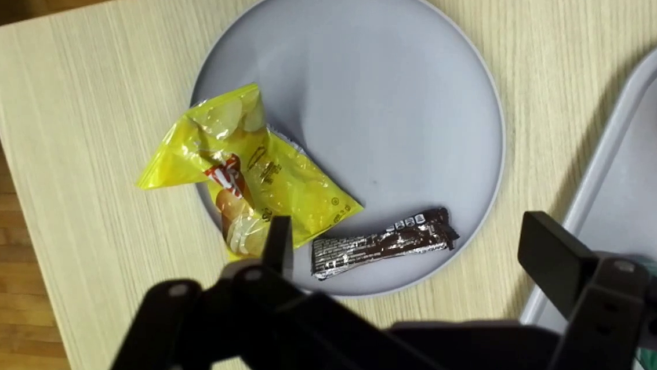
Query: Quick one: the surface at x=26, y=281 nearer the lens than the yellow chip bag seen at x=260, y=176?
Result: No
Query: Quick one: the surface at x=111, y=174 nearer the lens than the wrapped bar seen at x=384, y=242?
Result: No
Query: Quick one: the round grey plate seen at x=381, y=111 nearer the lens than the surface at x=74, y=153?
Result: Yes
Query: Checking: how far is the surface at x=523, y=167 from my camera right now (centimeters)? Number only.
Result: 34.3
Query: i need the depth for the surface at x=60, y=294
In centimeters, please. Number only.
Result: 47.1
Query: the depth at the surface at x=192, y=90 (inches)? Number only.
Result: 14.5
